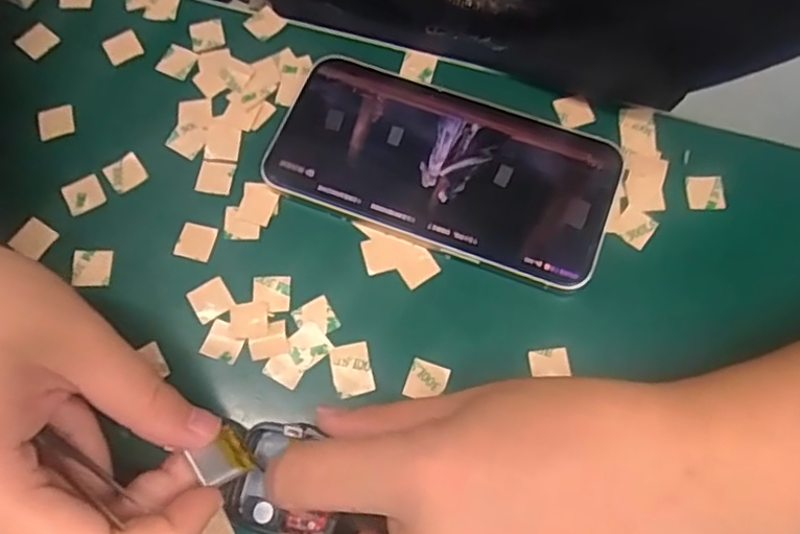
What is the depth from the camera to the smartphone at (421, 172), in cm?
28.4
